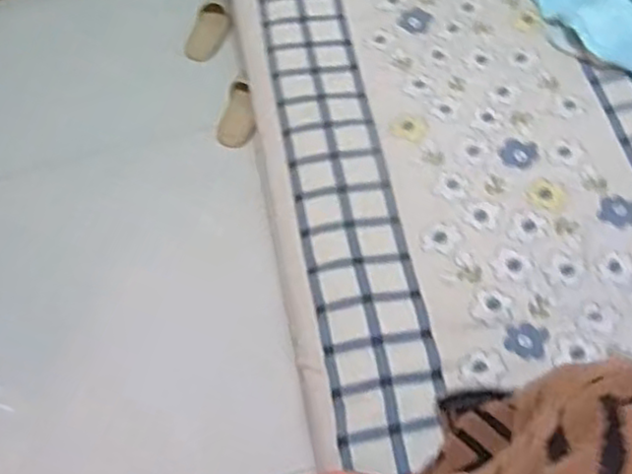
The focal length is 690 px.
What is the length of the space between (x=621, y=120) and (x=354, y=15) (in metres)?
0.483

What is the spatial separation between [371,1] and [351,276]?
515 millimetres

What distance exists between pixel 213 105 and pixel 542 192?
109.9 centimetres

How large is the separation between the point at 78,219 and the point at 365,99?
1.149 metres

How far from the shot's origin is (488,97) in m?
1.067

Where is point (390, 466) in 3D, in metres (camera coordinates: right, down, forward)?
(0.092, 0.266, 0.855)

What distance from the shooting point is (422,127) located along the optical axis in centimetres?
106.2

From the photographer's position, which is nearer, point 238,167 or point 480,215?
point 480,215

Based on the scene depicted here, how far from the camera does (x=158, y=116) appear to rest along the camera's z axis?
1.888m

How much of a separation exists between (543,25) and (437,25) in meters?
0.184

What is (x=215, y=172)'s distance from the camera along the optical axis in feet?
6.159

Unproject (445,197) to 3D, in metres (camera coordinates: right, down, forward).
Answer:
(0.193, -0.061, 1.004)

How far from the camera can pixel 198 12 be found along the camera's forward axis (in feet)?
5.729

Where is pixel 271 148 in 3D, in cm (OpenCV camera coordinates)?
(-6.8, -14.5, 110.2)

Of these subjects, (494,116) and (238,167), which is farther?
(238,167)

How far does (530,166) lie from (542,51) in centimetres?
22.6

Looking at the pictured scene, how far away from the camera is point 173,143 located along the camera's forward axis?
1.895 m

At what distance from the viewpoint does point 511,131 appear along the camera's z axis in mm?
1032

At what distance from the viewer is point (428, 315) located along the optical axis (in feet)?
3.076

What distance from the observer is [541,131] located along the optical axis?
102.2 centimetres
